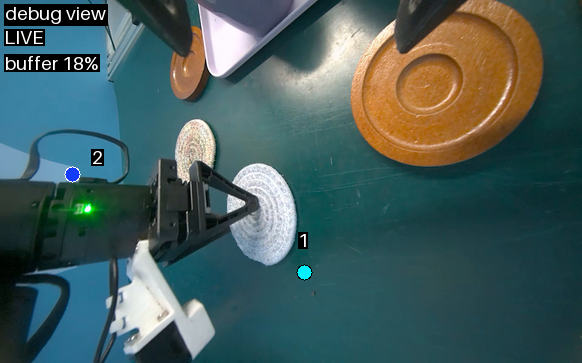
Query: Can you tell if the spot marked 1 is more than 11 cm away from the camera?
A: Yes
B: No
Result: A
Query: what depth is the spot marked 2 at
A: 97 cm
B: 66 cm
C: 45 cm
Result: C
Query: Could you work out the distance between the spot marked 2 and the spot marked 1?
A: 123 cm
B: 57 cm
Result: B
